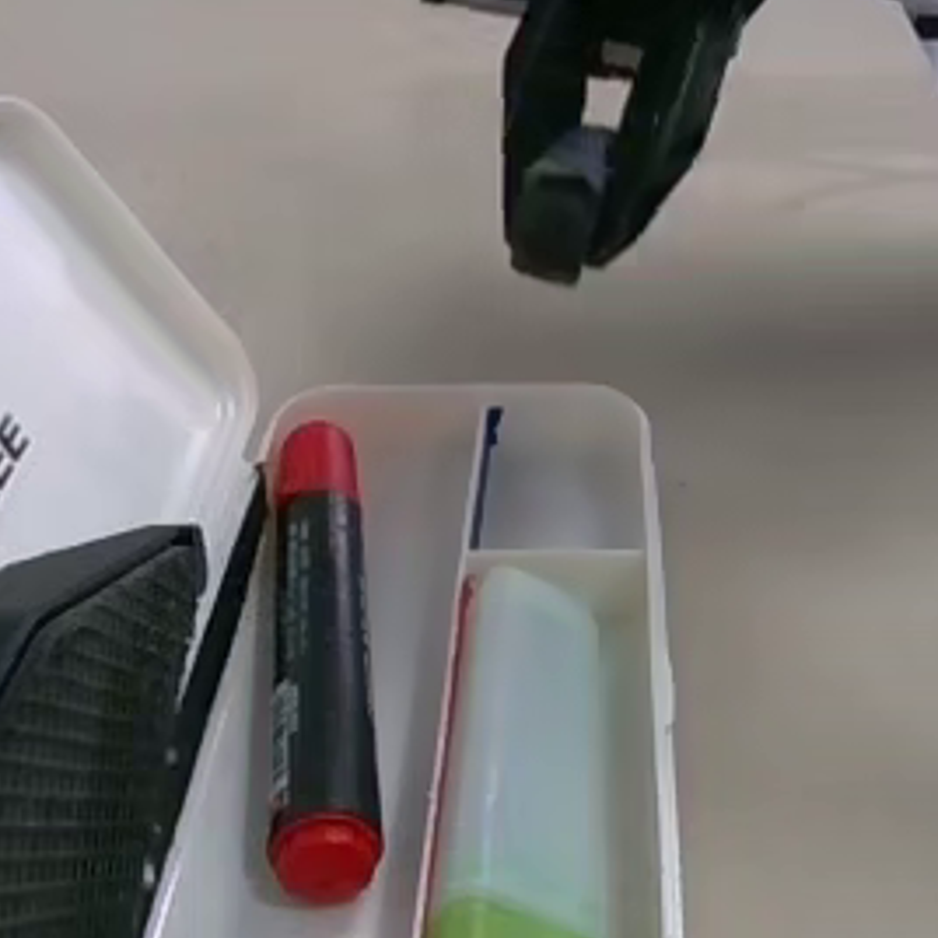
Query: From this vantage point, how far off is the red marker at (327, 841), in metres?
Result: 0.212 metres.
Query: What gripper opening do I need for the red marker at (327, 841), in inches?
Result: 0.6 inches.
